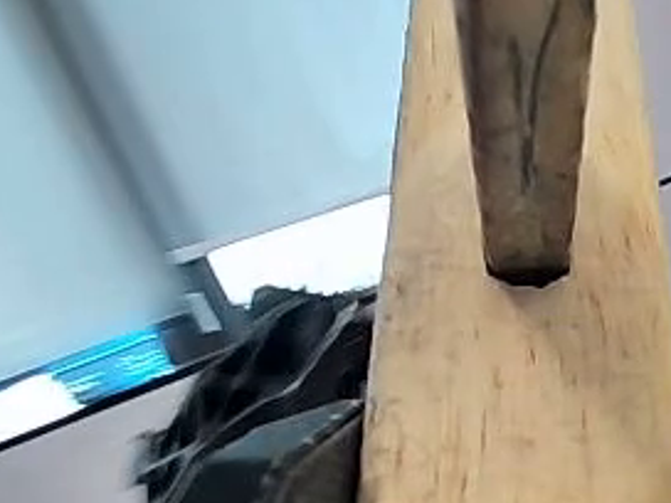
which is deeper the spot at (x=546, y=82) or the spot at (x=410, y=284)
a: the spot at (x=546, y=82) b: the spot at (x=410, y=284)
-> b
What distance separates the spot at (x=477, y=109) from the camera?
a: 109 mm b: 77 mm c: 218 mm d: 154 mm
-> b
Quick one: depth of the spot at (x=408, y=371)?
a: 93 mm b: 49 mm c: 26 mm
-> a
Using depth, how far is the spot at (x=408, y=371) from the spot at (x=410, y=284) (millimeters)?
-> 14 mm
